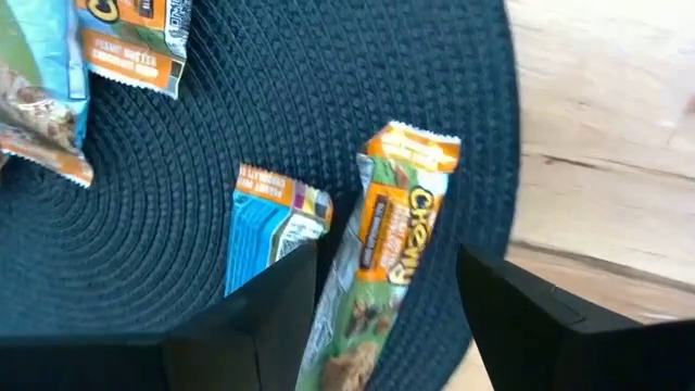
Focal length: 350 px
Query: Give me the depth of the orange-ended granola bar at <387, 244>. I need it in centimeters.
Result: It's about 10.8 cm away.
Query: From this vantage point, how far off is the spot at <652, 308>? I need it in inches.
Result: Somewhere near 5.2 in.
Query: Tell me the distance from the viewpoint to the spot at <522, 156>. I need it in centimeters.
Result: Somewhere near 12.3 cm.
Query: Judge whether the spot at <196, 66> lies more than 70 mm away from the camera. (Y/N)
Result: Y
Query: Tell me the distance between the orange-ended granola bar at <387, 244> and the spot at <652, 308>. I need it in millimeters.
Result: About 111 mm, straight-line.
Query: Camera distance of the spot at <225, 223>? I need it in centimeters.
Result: About 14.1 cm from the camera.
